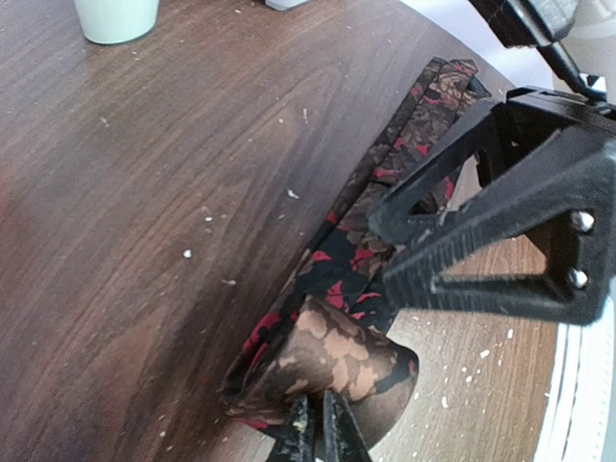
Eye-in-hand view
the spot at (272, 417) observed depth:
93 mm
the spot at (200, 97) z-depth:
186 mm
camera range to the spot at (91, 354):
115 mm
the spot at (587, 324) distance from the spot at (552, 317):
16 mm
